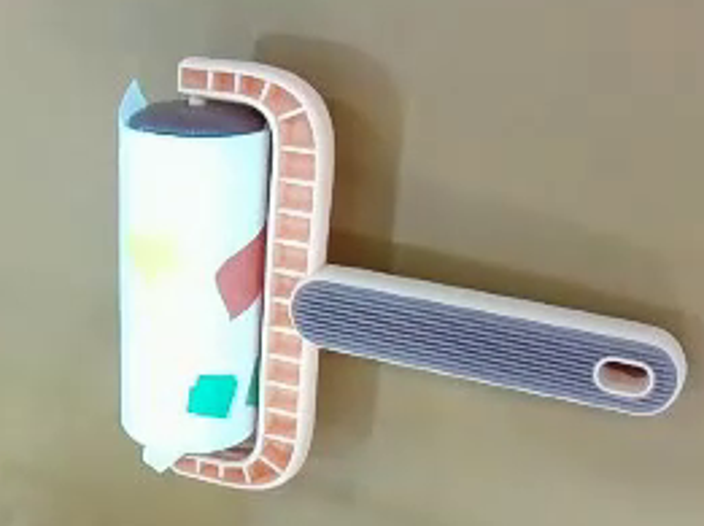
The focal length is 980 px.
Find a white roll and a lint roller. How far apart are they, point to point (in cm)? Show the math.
White roll: pixel (192, 168), depth ≈ 26.2 cm
Lint roller: pixel (311, 308), depth ≈ 28.2 cm
Gap across the image ≈ 5.0 cm
Depth gap = 28.2 − 26.2 = 2.0 cm
Straight-line distance = √(gap across the image² + depth gap²) = √(5.0² + 2.0²) = 5.4 cm
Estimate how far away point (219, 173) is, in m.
0.26
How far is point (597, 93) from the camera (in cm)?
24.2
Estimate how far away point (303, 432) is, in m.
0.30
